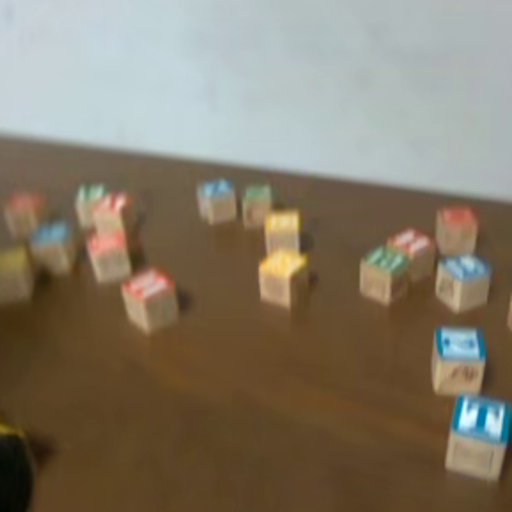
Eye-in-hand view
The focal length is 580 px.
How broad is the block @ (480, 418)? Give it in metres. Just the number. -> 0.030
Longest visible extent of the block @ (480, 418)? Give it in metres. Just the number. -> 0.044
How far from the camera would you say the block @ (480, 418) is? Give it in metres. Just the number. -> 0.312
